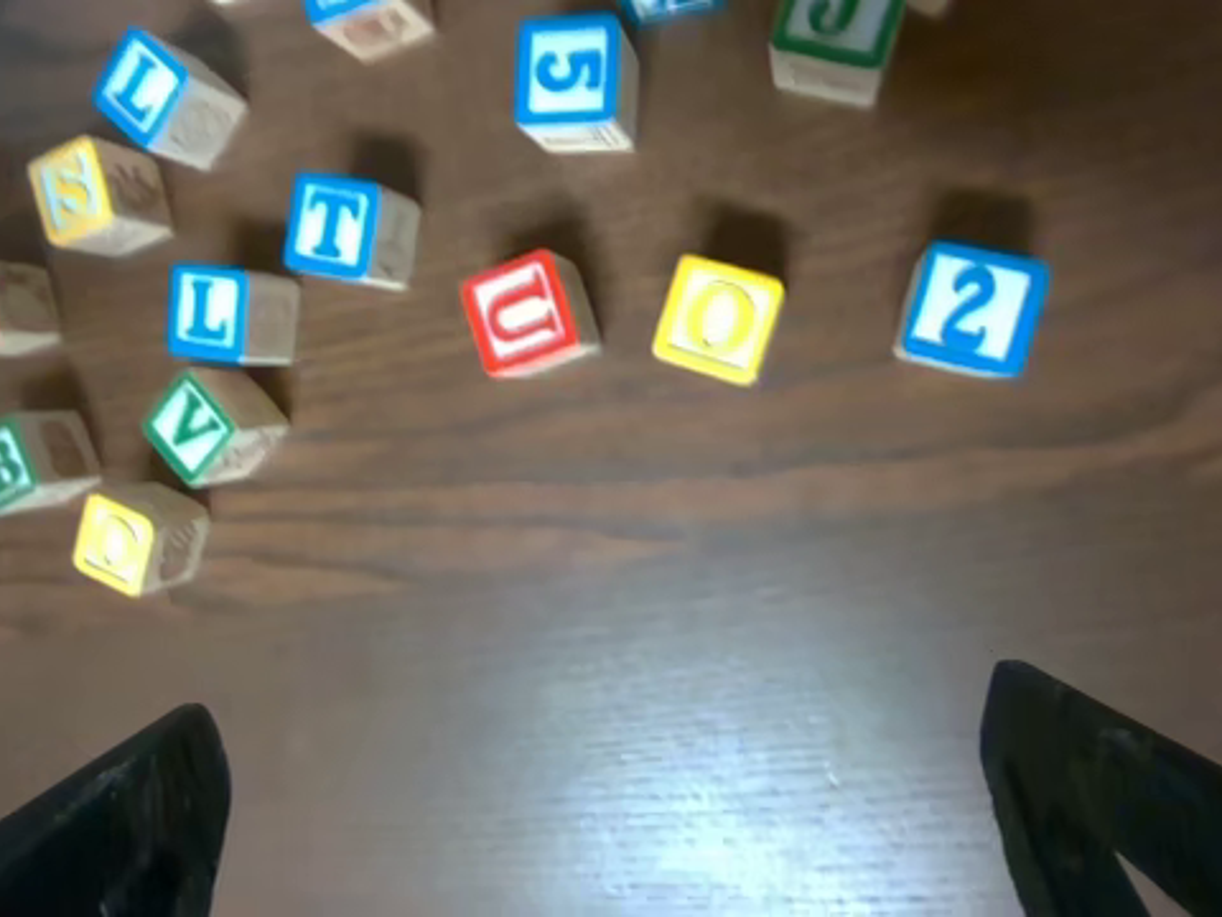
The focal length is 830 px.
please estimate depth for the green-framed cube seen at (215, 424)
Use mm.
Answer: 276mm from the camera.
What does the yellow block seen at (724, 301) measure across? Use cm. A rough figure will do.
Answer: Roughly 3cm.
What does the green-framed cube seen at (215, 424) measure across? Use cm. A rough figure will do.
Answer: 4cm or so.
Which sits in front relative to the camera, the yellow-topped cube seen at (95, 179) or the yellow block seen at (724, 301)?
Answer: It's the yellow block.
